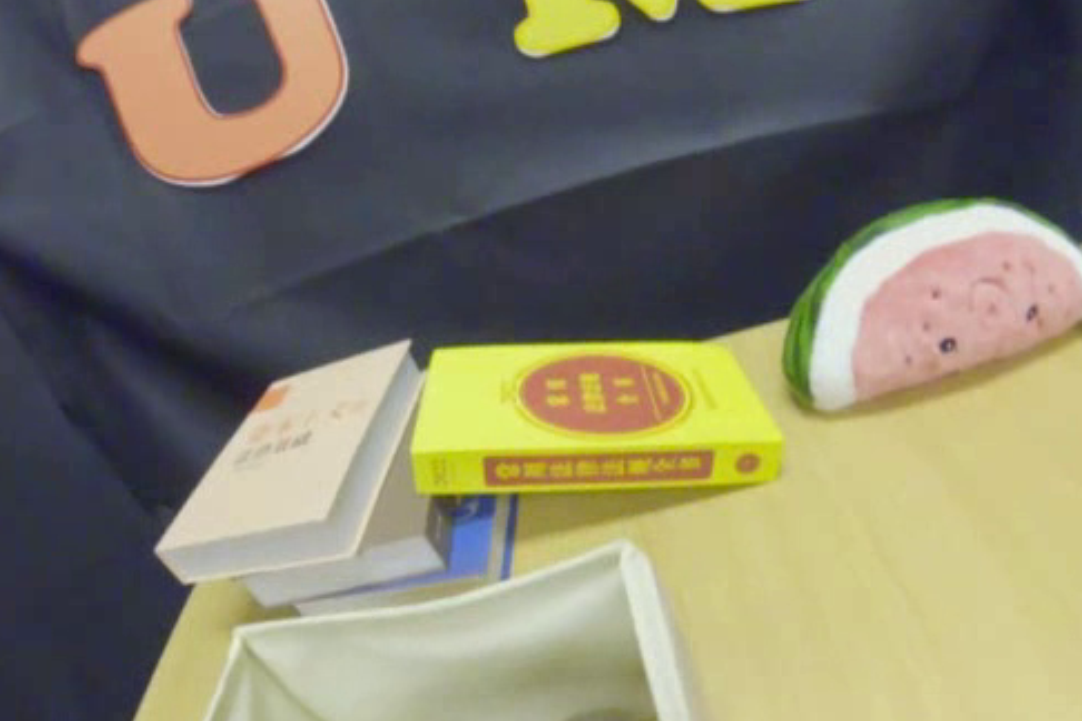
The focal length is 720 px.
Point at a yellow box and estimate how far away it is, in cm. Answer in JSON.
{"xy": [555, 419], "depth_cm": 49.9}
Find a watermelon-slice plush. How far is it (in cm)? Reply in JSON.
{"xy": [960, 279], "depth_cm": 49.6}
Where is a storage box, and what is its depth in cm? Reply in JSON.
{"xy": [535, 653], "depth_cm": 29.1}
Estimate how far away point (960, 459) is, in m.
0.467
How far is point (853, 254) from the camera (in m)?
0.533
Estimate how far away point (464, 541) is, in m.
0.505
